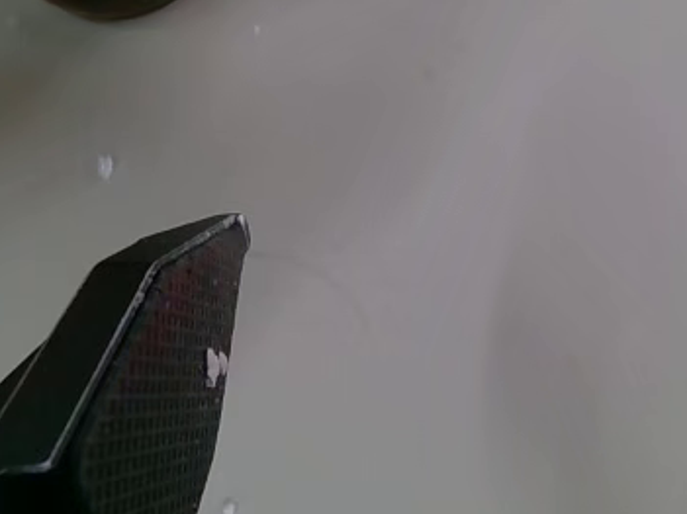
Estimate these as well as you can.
Any idea how far pixel (488, 229) is from pixel (601, 507) in cm? -> 7.1
So how far is pixel (451, 399) from pixel (204, 356) in cm? -> 10.8
Taking depth into account, what's the distance between pixel (549, 440) and pixel (415, 288) in cm? -> 4.8
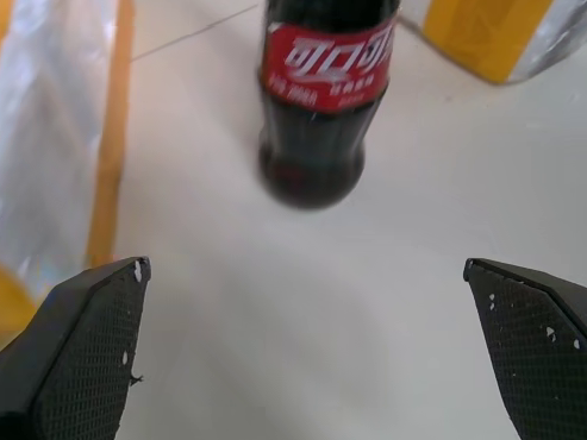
Any idea how far pixel (0, 107) is from pixel (111, 224) in cm? -> 9.2
So how far is pixel (54, 130) from pixel (350, 101) in cm? -> 11.8
Taking depth into account, what's the distance between pixel (218, 157) and pixel (444, 111) in cm? -> 14.2
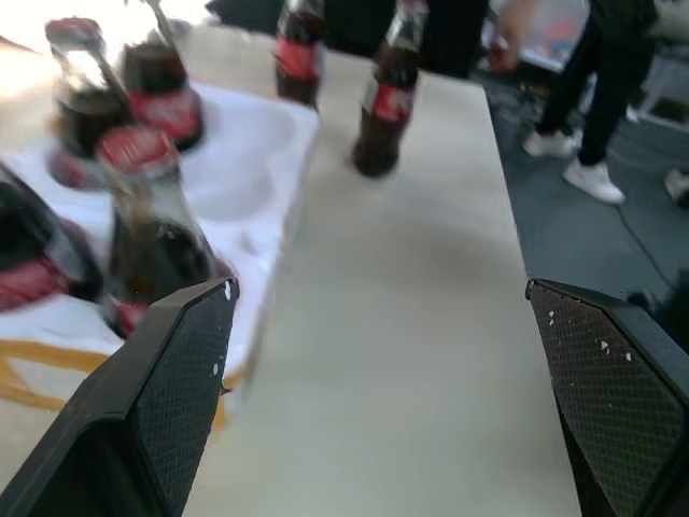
Any idea how far pixel (383, 179) is from pixel (211, 287) in cm? -> 40.2
So how far is pixel (150, 350) from pixel (5, 387) in cm? -> 22.2
Taking depth into account, what's the distance between pixel (644, 418) and pixel (655, 479) in cm? -> 0.9
